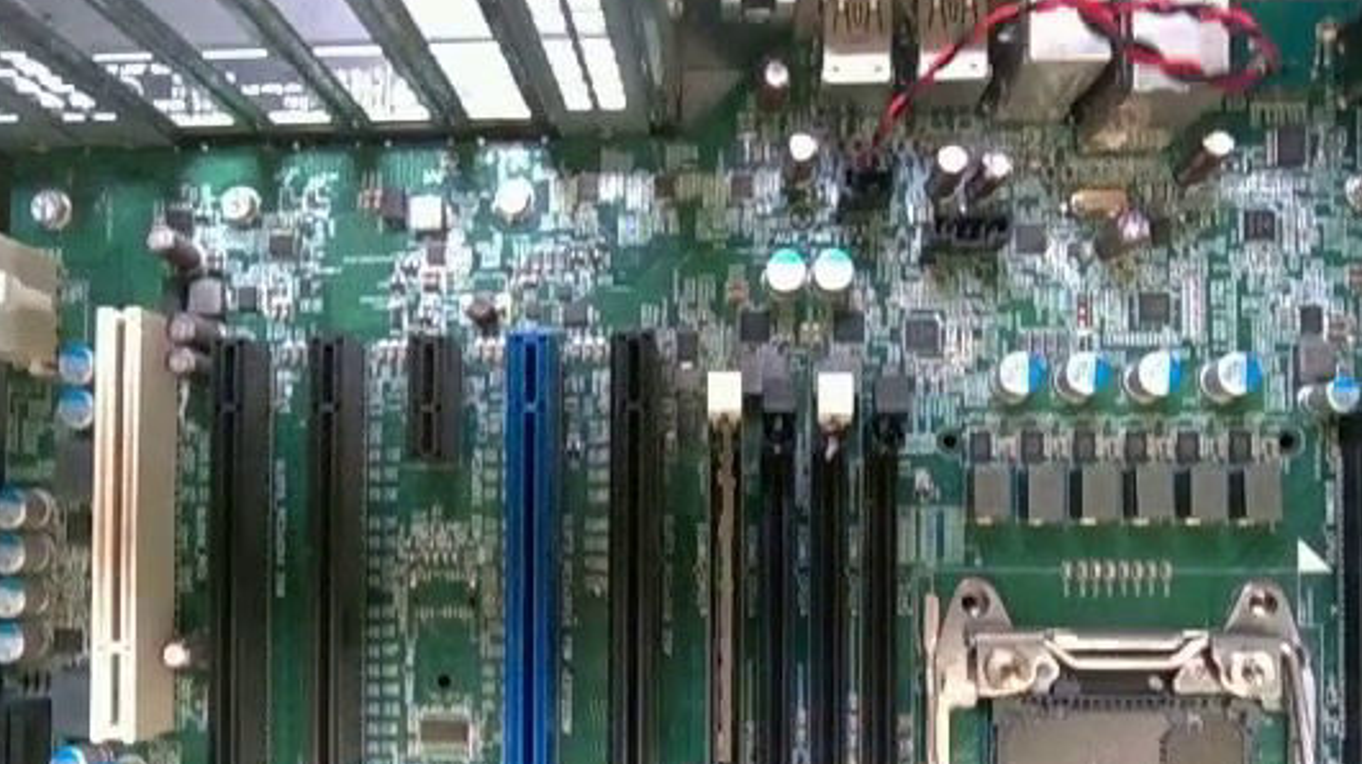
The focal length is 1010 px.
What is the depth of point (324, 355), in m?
0.201
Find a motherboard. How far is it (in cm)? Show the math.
Location: (480, 490)
Opposite edges: (2, 573), (1339, 502)
Size in pixels = √((1339 - 2)² + (573 - 502)²) = 1339 px
Real size ≈ 26.8 cm
Depth = focal length · real size / size in pixels = 1010 · 26.8 / 1339 = 20.2 cm
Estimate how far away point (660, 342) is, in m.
0.206
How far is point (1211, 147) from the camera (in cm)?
18.8
